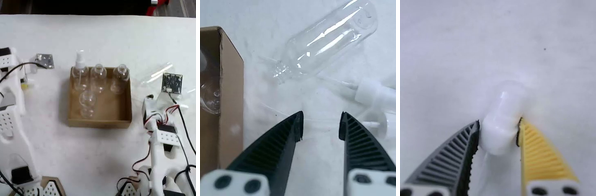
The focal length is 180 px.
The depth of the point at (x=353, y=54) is 19.8 centimeters.
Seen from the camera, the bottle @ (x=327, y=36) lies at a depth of 20.6 centimeters.
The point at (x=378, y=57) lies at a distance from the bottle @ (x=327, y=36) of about 6.0 centimeters.
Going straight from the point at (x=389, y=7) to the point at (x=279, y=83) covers 15.8 centimeters.
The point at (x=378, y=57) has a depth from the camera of 19.3 centimeters.
